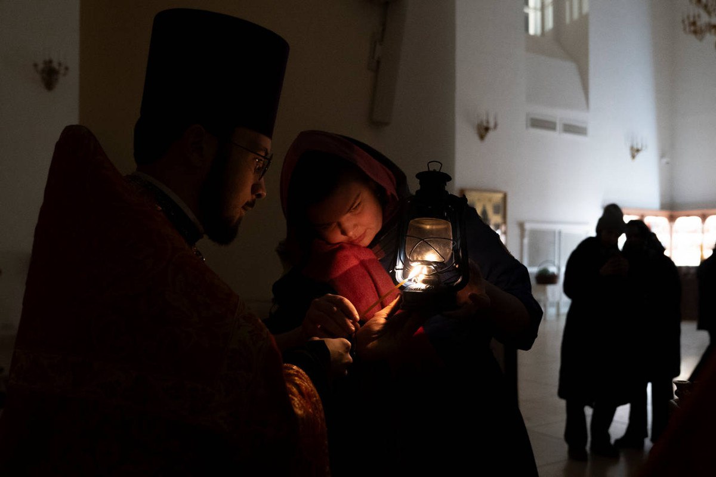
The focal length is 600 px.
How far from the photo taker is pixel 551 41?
16703mm

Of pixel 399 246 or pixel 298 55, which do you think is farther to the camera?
pixel 298 55

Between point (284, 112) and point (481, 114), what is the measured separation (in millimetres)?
11849

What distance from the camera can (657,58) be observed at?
690 inches

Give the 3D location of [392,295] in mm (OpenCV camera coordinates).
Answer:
(96, 159, 1672)

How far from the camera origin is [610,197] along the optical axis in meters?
16.8

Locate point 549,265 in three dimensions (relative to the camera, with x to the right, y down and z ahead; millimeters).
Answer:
(4891, 677, 15273)

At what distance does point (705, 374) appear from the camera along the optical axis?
63cm

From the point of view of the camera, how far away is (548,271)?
1444cm

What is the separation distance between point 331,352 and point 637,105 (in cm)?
1813

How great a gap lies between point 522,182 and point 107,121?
13.5 metres

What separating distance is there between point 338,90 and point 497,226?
11.6 metres

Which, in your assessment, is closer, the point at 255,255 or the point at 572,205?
the point at 255,255

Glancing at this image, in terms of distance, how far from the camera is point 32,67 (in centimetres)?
520

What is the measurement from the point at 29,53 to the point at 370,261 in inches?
188

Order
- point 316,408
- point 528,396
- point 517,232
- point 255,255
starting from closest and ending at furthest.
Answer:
point 316,408, point 255,255, point 528,396, point 517,232

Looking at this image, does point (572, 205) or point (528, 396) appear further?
point (572, 205)

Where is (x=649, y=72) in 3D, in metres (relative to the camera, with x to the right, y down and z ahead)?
(8.45, -4.82, 17.36)

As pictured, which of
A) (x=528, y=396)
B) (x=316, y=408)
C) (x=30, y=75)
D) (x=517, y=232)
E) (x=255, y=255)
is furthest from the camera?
(x=517, y=232)

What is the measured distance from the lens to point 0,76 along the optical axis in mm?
5016

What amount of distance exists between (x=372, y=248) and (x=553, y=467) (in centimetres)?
322

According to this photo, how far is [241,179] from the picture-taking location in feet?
4.63

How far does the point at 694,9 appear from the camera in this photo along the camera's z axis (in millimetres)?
16531
